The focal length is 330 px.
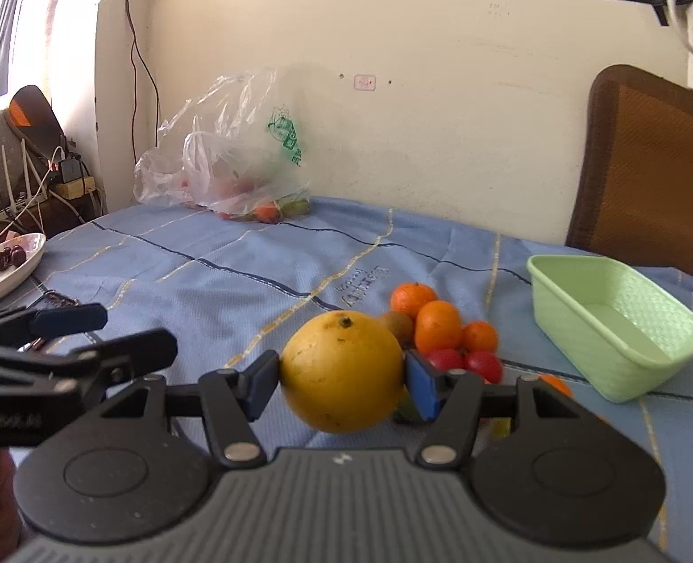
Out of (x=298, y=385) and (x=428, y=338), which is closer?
(x=298, y=385)

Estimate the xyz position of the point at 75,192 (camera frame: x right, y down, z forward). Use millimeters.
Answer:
(-598, -195, 535)

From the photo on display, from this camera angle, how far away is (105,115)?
55.3 centimetres

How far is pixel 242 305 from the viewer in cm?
28.3

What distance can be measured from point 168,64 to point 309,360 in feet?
2.60

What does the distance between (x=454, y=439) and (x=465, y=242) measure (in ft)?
1.33

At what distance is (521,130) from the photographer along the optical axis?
1.207 ft

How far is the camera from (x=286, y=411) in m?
0.19

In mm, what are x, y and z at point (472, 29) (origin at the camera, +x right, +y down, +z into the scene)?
(172, -338, 329)

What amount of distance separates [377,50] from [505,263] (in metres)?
0.35

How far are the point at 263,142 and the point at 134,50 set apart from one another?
0.50 metres

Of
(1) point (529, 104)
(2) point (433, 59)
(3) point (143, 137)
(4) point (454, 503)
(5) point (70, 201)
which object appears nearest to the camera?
(4) point (454, 503)

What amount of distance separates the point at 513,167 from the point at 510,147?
28 millimetres

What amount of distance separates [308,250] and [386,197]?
0.594 feet

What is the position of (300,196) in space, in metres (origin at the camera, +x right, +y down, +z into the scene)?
(-0.075, -0.137, 0.524)

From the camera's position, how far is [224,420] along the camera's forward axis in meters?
0.07

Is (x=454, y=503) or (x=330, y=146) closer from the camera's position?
(x=454, y=503)

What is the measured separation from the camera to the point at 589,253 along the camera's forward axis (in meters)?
0.35

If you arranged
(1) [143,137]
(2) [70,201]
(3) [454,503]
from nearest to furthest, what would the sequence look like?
(3) [454,503], (2) [70,201], (1) [143,137]

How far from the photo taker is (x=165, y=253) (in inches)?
14.68

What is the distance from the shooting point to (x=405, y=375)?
0.12m

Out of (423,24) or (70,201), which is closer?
(423,24)

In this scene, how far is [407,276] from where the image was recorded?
1.140 feet
